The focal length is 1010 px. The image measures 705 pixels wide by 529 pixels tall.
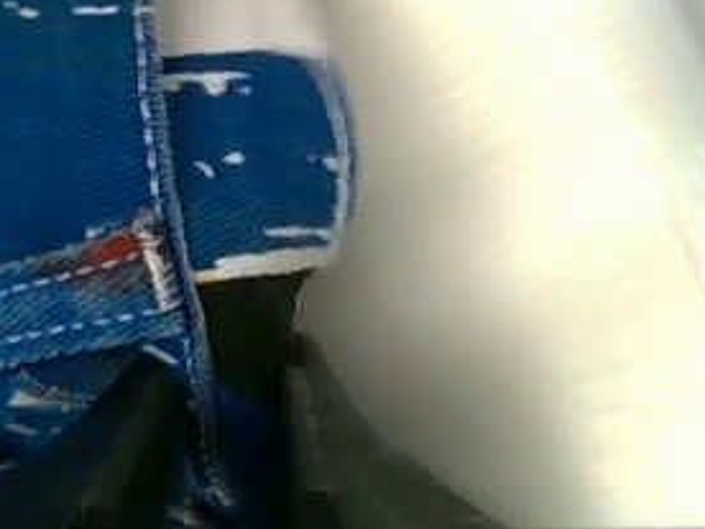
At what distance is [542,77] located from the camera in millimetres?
224

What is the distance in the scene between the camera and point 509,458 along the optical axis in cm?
24.3

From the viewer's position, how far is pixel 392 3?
0.23 m

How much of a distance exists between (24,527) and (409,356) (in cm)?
16.7

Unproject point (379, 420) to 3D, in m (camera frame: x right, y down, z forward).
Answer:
(0.006, 0.037, 0.244)

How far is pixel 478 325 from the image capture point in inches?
9.36

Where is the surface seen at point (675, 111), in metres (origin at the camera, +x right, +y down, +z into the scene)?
(0.069, -0.033, 0.223)

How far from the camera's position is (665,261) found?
0.23 m

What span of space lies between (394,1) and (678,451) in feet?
0.40

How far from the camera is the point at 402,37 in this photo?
0.742 feet

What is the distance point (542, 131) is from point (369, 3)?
0.157 ft

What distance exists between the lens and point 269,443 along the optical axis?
0.14 m

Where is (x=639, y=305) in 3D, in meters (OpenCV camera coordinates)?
(0.064, 0.009, 0.231)

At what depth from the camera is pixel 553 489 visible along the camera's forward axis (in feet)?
0.80

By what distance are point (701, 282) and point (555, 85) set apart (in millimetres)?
54

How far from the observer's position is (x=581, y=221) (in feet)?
0.75
